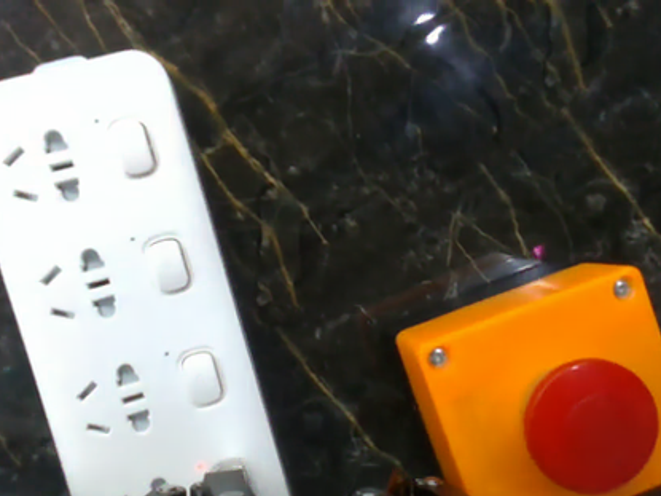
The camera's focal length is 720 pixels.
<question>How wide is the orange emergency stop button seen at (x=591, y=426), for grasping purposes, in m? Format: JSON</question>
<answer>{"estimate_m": 0.039}</answer>
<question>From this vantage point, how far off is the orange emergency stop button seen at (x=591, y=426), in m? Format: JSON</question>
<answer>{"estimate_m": 0.212}</answer>
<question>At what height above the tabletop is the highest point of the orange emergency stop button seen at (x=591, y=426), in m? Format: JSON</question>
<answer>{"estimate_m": 0.087}</answer>
